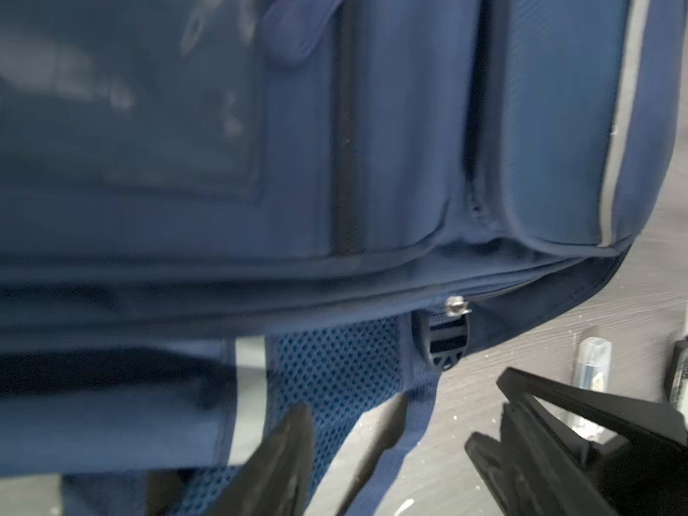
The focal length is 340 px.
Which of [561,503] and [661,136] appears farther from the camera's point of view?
[661,136]

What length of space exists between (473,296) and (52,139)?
150mm

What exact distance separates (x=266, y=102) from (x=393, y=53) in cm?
4.0

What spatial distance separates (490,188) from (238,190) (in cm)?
8.5

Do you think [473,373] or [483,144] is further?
[473,373]

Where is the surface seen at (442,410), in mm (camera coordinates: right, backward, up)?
(74, -247, -105)

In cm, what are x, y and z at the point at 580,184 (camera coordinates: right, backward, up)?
(12.0, -15.3, 3.5)

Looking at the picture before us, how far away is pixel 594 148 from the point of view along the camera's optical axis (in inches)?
6.12

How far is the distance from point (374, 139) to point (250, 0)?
46 mm

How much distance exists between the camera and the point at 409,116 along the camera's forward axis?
103mm

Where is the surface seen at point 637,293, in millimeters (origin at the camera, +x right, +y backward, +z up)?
(386, -391, -45)

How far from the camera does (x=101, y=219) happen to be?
8.5cm

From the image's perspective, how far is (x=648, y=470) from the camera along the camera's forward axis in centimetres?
13.6

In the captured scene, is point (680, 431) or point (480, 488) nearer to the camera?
point (680, 431)

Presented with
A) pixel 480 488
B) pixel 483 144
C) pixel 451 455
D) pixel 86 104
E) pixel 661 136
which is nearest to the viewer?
pixel 86 104

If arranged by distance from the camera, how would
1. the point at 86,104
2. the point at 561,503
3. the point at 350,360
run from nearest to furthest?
the point at 561,503
the point at 86,104
the point at 350,360

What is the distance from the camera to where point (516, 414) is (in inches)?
3.27

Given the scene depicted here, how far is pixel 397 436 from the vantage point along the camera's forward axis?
0.231 m

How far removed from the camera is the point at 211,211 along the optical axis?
9.5 centimetres

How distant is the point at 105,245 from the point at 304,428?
0.205 feet

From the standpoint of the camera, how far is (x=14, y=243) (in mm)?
79

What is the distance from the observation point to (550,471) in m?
0.065

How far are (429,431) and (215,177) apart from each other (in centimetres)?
22.4
